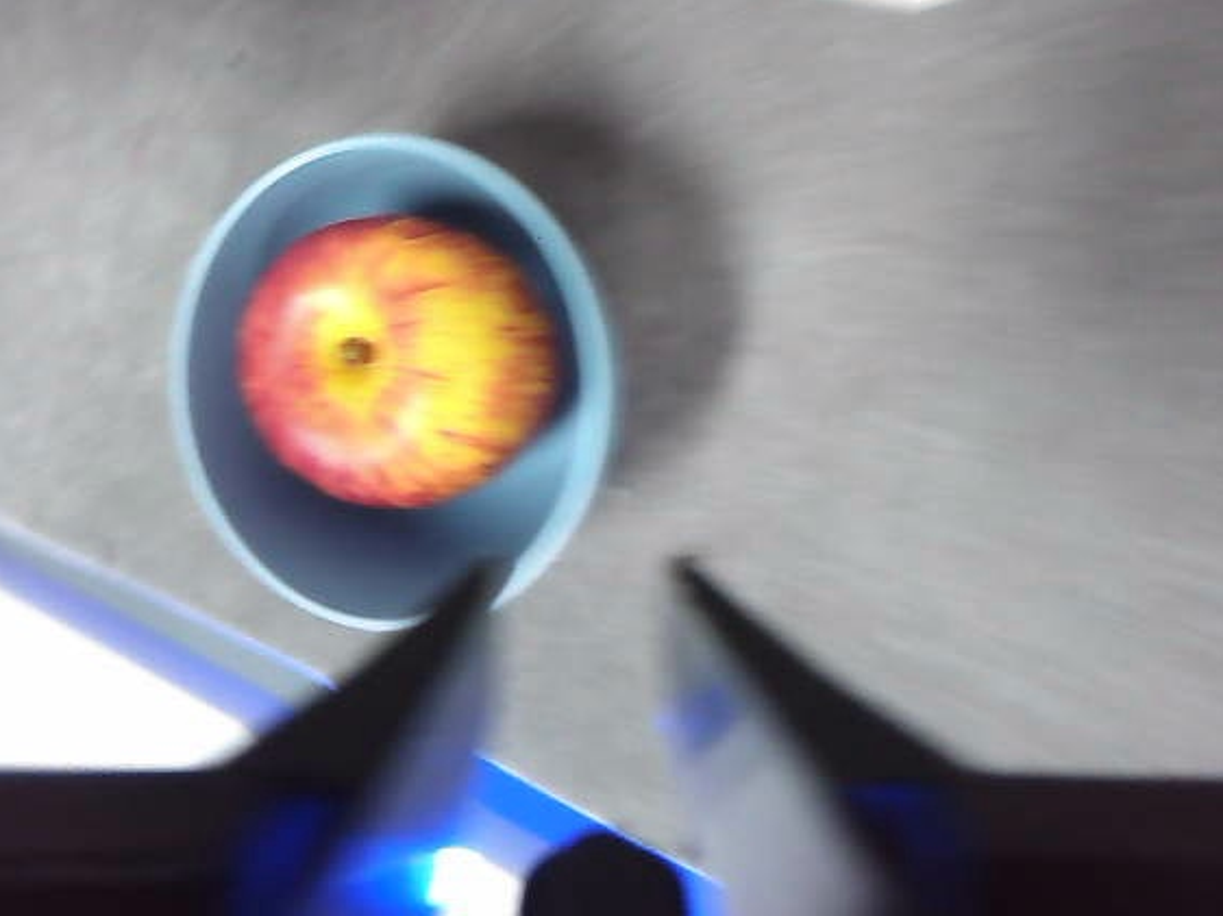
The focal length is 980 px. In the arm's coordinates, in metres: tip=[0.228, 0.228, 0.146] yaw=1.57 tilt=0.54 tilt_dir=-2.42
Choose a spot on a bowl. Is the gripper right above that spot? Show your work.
Bowl: pixel (362, 566)
Spot straight below the gripper: (776, 501)
Gap right in the picture ≈ -0.104 m
Gap up in the picture ≈ -0.018 m
Picture right, in the arm's axes = (cos(yaw), sin(yaw)) = (cos(1.57), sin(1.57)) = (0.001, 1.000)
Picture up, in the arm's axes = (-sin(yaw), cos(yaw)) = (-1.000, 0.001)
Move = gap right × picture right + gap up × picture up = -0.104 × (0.001, 1.000) + (-0.018) × (-1.000, 0.001) = (0.018, -0.104) m
Target = tip + move = (0.228, 0.228) + (0.018, -0.104) = (0.246, 0.124) m
Distance to move = √(0.018² + (-0.104)²) = 0.106 m
Lined up (within 0.02 m)? 0.106 ≥ 0.02, so no
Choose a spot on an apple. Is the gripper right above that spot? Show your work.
Apple: pixel (394, 340)
Spot straight below the gripper: (776, 501)
Gap right in the picture ≈ -0.076 m
Gap up in the picture ≈ 0.040 m
Picture right, in the arm's axes = (cos(yaw), sin(yaw)) = (cos(1.57), sin(1.57)) = (0.001, 1.000)
Picture up, in the arm's axes = (-sin(yaw), cos(yaw)) = (-1.000, 0.001)
Move = gap right × picture right + gap up × picture up = -0.076 × (0.001, 1.000) + 0.040 × (-1.000, 0.001) = (-0.040, -0.076) m
Target = tip + move = (0.228, 0.228) + (-0.040, -0.076) = (0.188, 0.152) m
Distance to move = √((-0.040)² + (-0.076)²) = 0.086 m
Lined up (within 0.02 m)? 0.086 ≥ 0.02, so no
